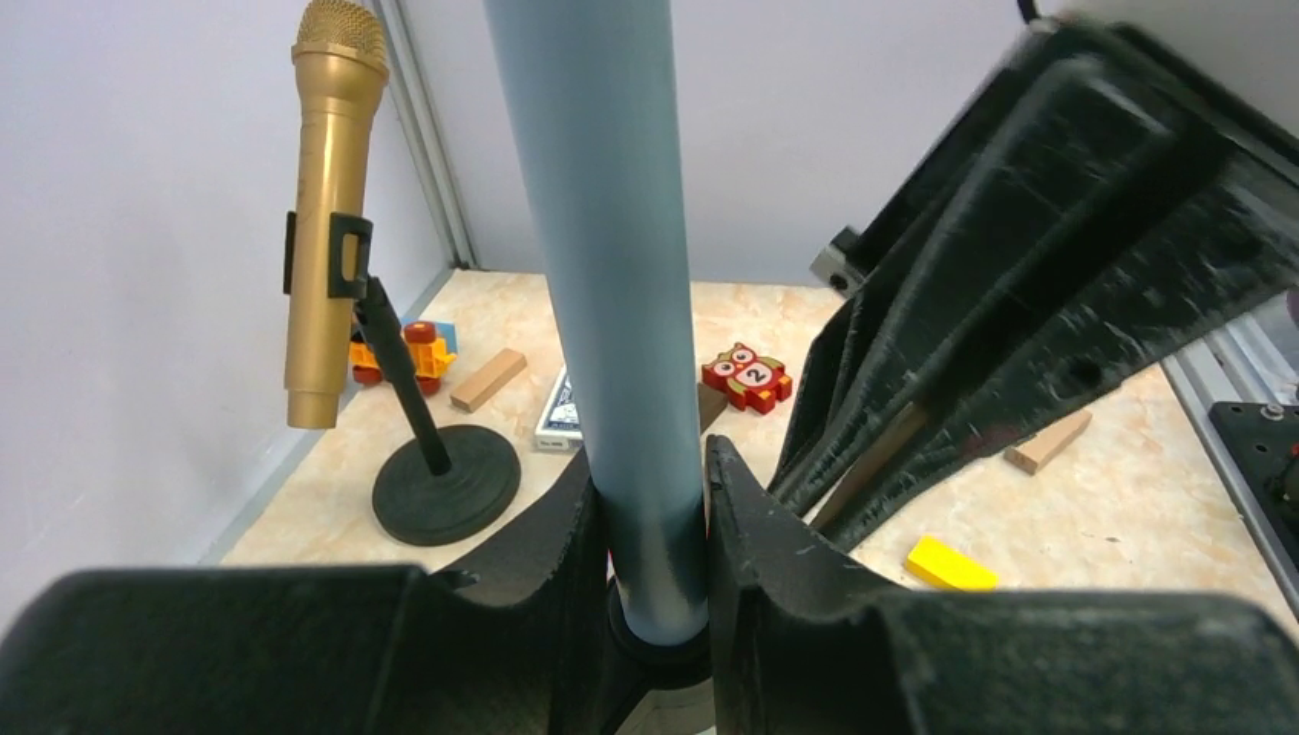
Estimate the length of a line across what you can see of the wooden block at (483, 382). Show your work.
Physical span ≈ 7.7 cm
Opposite edges: (457, 406), (518, 353)
Span in the image = √((518 − 457)² + (406 − 353)²) = 81 px
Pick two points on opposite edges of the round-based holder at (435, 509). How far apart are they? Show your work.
Physical span ≈ 11.0 cm
Opposite edges: (375, 514), (516, 458)
Span in the image = √((516 − 375)² + (514 − 458)²) = 152 px
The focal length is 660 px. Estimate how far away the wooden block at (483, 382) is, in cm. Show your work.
Distance = focal length × physical span / span in the image = 660 × 7.7 / 81 = 62.7 cm
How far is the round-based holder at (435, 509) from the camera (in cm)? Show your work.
Distance = focal length × physical span / span in the image = 660 × 11.0 / 152 = 47.8 cm
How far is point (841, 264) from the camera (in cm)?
19.6
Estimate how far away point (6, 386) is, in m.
0.379
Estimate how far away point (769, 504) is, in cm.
10.3
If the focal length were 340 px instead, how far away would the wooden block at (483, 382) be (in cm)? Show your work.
Distance = focal length × physical span / span in the image = 340 × 7.7 / 81 = 32.3 cm
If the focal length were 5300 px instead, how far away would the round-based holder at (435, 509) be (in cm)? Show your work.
Distance = focal length × physical span / span in the image = 5300 × 11.0 / 152 = 383.6 cm
